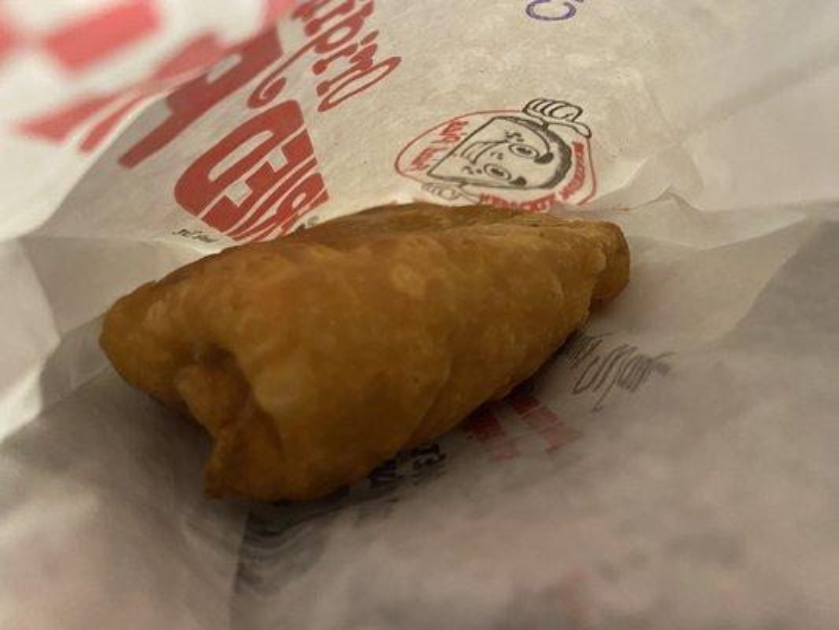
The breadth of the golden brown fried pie near (356, 336) is about 0.051 metres.
